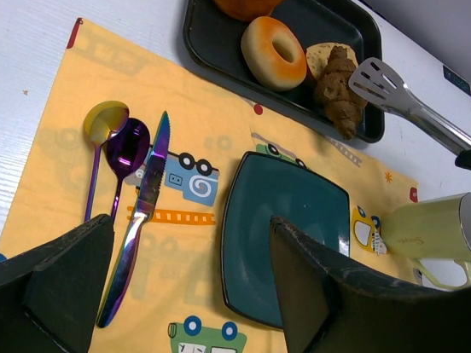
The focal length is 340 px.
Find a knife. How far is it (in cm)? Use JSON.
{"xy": [150, 186], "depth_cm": 33.0}
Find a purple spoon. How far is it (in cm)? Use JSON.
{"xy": [127, 147], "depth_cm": 31.1}
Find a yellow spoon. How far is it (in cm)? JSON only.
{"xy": [107, 118], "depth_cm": 31.2}
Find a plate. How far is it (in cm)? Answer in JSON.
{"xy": [271, 186], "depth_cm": 38.2}
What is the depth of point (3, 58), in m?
0.293
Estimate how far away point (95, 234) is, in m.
0.123
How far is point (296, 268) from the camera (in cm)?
10.4
